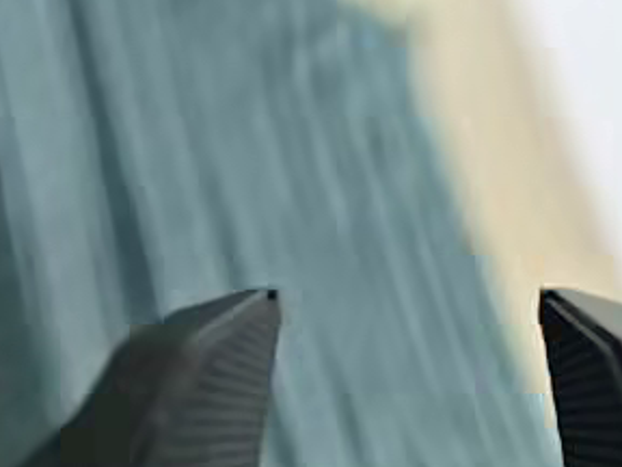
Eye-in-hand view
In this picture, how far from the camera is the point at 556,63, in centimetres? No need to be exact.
I'd say 67 centimetres.

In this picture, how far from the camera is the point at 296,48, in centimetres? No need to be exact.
I'd say 33 centimetres.

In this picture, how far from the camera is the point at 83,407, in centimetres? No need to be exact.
I'd say 7 centimetres.

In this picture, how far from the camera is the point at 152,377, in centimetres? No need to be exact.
I'd say 7 centimetres.

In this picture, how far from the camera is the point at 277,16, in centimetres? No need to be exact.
I'd say 32 centimetres.

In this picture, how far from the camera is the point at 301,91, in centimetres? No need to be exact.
I'd say 32 centimetres.

